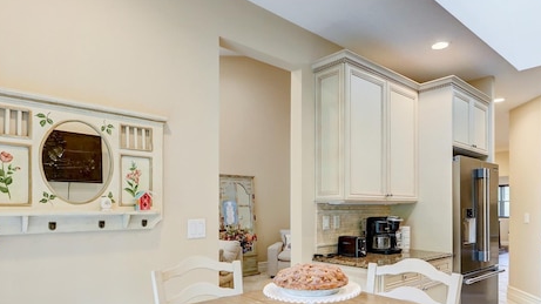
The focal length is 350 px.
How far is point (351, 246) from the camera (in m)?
3.039
